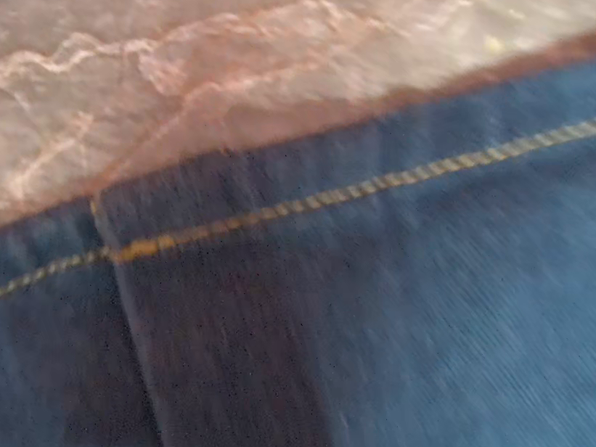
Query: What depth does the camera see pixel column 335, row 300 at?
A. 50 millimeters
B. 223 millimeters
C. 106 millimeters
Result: C. 106 millimeters
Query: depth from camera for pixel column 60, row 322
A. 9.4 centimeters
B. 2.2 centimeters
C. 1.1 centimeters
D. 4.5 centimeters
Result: A. 9.4 centimeters
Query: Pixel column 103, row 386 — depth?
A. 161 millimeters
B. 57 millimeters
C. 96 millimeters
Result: C. 96 millimeters
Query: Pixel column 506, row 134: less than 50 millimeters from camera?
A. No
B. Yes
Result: A. No
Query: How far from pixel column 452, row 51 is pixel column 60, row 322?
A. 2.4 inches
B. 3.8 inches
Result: B. 3.8 inches
